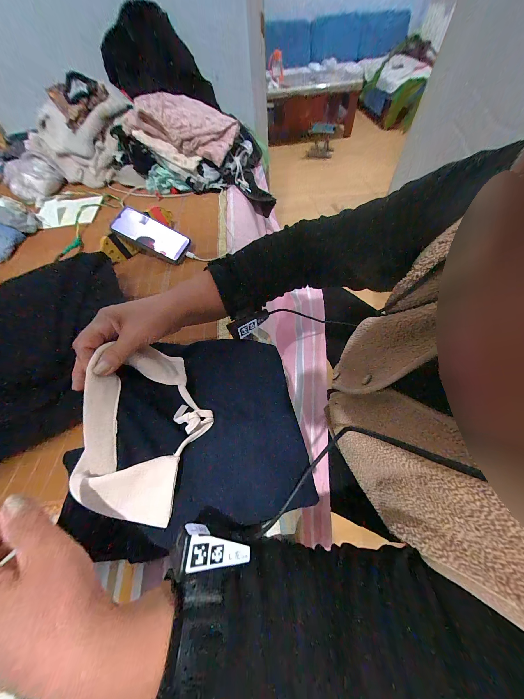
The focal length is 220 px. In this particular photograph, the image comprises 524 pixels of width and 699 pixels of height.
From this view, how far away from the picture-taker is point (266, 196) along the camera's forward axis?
72.3 centimetres

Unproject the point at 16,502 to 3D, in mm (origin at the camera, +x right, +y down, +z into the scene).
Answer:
(-203, 126, 184)

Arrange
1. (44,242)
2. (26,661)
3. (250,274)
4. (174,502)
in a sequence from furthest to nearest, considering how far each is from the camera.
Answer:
1. (44,242)
2. (250,274)
3. (174,502)
4. (26,661)

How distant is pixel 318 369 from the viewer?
1.982ft

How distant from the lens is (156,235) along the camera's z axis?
0.519 meters

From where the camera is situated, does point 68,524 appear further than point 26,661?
Yes

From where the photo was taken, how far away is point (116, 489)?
0.781ft

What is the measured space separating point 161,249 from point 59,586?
0.542 metres

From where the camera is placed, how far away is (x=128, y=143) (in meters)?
0.705

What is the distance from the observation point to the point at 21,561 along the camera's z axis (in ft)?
0.532

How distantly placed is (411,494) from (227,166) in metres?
0.904

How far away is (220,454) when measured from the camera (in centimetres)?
29.2

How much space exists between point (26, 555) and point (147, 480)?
96 mm

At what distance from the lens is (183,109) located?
2.237 feet

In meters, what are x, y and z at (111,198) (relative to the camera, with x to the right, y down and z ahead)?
(-0.514, -0.514, 0.758)

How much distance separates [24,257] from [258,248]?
73.6 centimetres

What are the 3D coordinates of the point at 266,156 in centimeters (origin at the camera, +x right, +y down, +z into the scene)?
(2.2, -97.6, 112.4)

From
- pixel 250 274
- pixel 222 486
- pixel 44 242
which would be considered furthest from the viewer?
pixel 44 242

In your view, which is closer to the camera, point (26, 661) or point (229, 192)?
point (26, 661)

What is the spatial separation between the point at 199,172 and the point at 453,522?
2.997 feet

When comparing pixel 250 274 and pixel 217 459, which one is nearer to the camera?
pixel 217 459

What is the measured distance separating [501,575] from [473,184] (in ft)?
1.083

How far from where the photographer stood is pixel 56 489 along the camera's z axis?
29.3 centimetres
